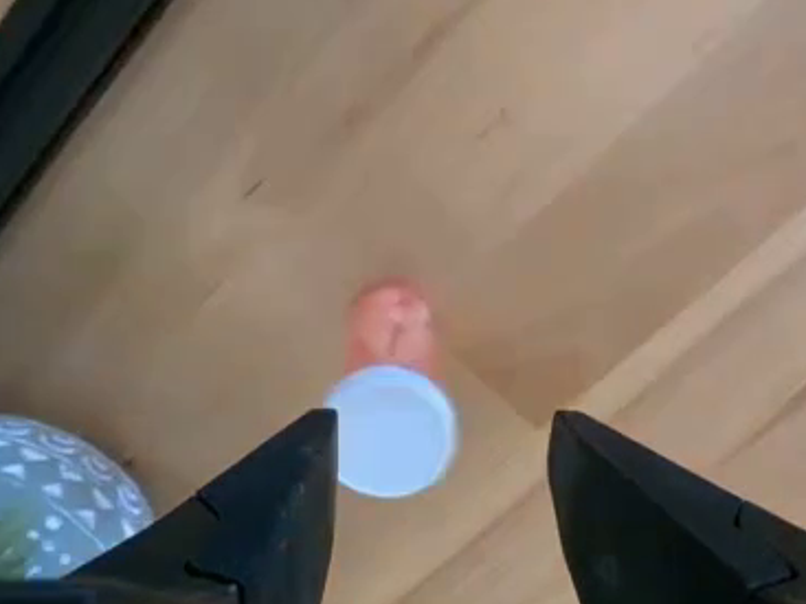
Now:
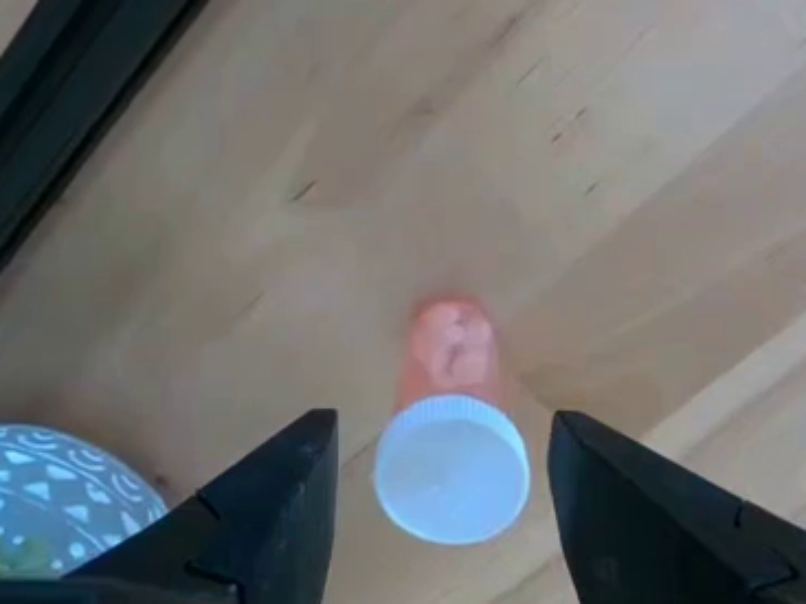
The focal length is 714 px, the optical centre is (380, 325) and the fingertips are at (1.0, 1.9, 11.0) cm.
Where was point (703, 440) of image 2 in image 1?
[631, 403]
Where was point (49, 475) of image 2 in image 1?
[24, 458]
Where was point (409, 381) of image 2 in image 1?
[356, 359]
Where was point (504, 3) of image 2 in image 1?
[429, 15]
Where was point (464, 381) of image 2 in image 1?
[405, 357]
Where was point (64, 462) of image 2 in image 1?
[38, 446]
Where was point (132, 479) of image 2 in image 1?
[103, 461]
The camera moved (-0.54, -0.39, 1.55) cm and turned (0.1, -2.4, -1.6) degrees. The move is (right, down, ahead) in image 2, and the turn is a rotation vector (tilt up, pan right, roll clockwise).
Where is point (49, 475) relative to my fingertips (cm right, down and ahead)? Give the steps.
Same point in image 1: (24, 458)
Lens distortion: small
Corrected for the turn = (24, 458) rotated by (-0.1, 2.4, 1.6) degrees = (57, 447)
Disparity in y = 447 - 475 = -28 px
Pixels from centre = 447 - 325 = 122 px
Depth = (focal length * move down - pixels from centre * move ahead) / disparity = (714 * (-0.39) - 122 * 1.55) / (-28) = (-278.46 - 189.1) / (-28) = -467.56 / (-28) = 16.7 cm
Right of the camera = (x - centre x) * depth / focal length = (49 - 380) * 16.7 / 714 = -7.7 cm
Down from the camera = (y - centre y) * depth / focal length = (475 - 325) * 16.7 / 714 = 3.5 cm
Offset = (right, down, depth) - fingertips = (-7.7, 3.5, 16.7) - (1.0, 1.9, 11.0) = (-8.7, 1.6, 5.7) cm
Is that point where the fingertips would close? no
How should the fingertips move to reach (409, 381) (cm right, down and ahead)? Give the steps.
Same point in image 1: (356, 359)
Lens distortion: small
Corrected for the turn = (356, 359) rotated by (-0.1, 2.4, 1.6) degrees = (385, 360)
Disparity in x = 385 - 409 = -24 px
Pixels from centre = 385 - 380 = 5 px
Depth = (focal length * move right - pixels from centre * move ahead) / disparity = (714 * (-0.54) - 5 * 1.55) / (-24) = (-385.56 - 7.75) / (-24) = -393.31 / (-24) = 16.4 cm
Right of the camera = (x - centre x) * depth / focal length = (409 - 380) * 16.4 / 714 = 0.7 cm
Down from the camera = (y - centre y) * depth / focal length = (381 - 325) * 16.4 / 714 = 1.3 cm
Offset = (right, down, depth) - fingertips = (0.7, 1.3, 16.4) - (1.0, 1.9, 11.0) = (-0.3, -0.6, 5.4) cm
Is that point where the fingertips would close? no
